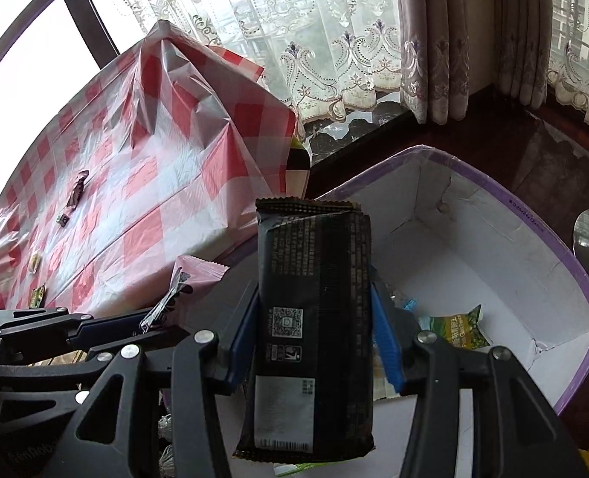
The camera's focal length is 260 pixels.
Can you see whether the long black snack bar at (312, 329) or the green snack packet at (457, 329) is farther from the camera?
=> The green snack packet lies farther out.
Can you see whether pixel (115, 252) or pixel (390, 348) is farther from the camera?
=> Pixel (115, 252) lies farther out.
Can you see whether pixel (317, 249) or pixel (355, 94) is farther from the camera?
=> Pixel (355, 94) lies farther out.
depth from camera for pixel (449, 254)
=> Pixel (449, 254) sits about 26.1 centimeters away.
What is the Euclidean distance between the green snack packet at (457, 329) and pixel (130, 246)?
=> It comes to 32.9 centimeters.
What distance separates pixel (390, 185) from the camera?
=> 23.4 centimeters or so.
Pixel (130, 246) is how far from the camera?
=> Roughly 22.6 centimeters.
